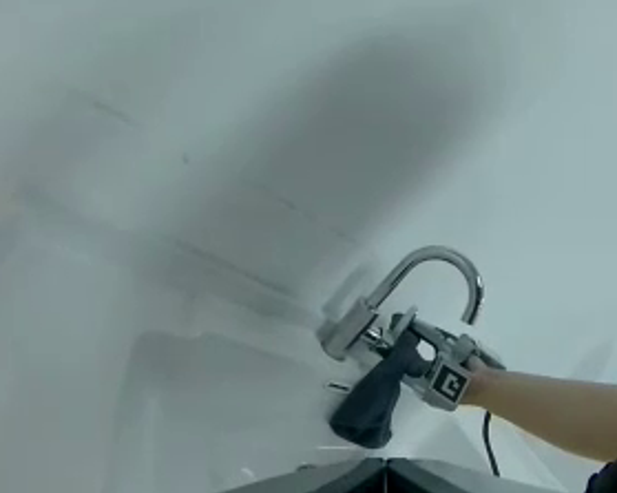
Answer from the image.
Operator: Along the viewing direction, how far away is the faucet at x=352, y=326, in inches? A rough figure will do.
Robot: Around 22 inches
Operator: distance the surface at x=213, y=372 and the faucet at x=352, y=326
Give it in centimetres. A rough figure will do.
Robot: Around 24 centimetres
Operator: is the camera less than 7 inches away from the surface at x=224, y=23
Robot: No
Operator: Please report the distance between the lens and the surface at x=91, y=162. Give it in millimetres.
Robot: Around 420 millimetres
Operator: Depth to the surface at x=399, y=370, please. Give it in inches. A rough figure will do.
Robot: Around 20 inches
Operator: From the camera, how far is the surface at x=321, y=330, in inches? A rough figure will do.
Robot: Around 23 inches
